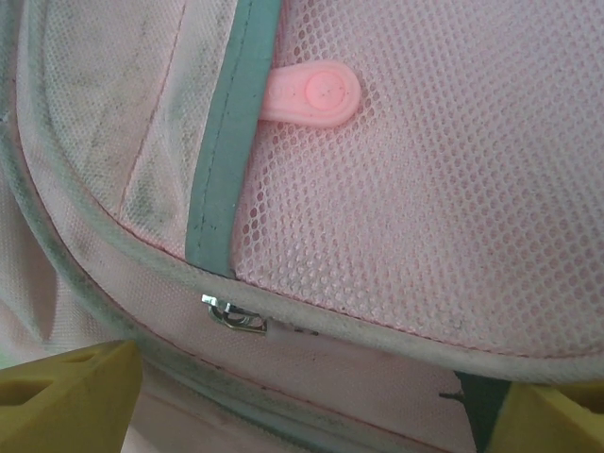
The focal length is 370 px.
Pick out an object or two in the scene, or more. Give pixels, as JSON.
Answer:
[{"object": "metal zip slider", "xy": [236, 319]}]

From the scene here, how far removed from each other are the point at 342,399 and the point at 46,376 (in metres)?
0.068

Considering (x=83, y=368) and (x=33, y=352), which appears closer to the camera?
(x=83, y=368)

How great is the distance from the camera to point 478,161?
82 mm

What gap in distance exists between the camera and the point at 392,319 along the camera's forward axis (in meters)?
0.082

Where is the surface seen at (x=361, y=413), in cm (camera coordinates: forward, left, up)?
(9.8, -1.6, -5.0)

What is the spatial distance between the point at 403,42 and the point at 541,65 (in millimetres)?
31

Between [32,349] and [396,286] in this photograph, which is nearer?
[396,286]

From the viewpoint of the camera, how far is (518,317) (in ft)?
0.257

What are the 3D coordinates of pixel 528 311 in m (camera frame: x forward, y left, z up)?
(0.078, -0.048, -0.018)

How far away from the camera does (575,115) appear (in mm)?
79

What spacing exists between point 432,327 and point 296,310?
30 mm

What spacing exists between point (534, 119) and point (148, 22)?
0.102 meters

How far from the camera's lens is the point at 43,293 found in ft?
0.366

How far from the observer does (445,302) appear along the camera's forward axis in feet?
0.267

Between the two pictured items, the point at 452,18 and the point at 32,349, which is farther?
the point at 32,349

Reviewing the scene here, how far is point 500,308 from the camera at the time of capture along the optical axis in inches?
3.13

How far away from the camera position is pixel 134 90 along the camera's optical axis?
10.0 cm
